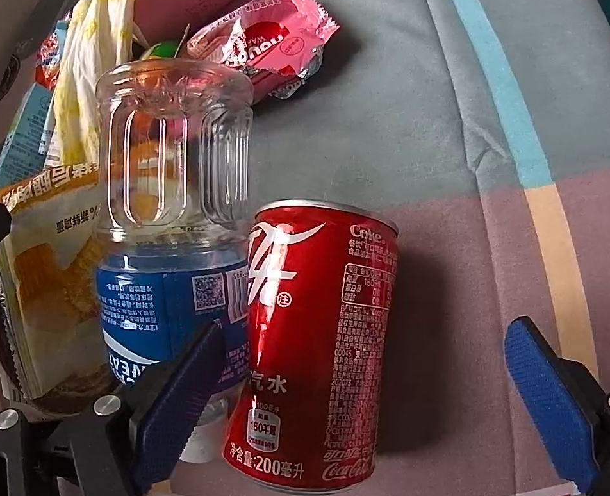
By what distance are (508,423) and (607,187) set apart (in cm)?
11.1

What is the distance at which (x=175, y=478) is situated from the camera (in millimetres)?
178

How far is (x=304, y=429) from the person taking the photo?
0.364 ft

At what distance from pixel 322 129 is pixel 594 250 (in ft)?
0.459

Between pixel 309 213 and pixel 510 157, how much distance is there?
0.098m

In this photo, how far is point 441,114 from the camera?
0.555 feet

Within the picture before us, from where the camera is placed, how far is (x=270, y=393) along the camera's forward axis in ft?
0.374

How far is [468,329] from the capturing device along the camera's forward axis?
0.147 meters

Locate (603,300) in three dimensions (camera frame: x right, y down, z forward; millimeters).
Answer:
(121, 24, 127)

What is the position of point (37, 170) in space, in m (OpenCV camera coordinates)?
(-0.211, -0.054, 0.250)

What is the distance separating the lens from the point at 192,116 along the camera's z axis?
13.3 cm

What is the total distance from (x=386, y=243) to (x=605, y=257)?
0.321 ft

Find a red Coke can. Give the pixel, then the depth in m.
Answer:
(318,346), 0.115 m

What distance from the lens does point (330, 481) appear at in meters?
0.108

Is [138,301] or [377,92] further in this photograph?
[377,92]

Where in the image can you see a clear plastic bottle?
[173, 218]

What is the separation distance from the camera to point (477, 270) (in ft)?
0.493

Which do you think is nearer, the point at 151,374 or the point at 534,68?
the point at 151,374

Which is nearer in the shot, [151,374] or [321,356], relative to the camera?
[151,374]
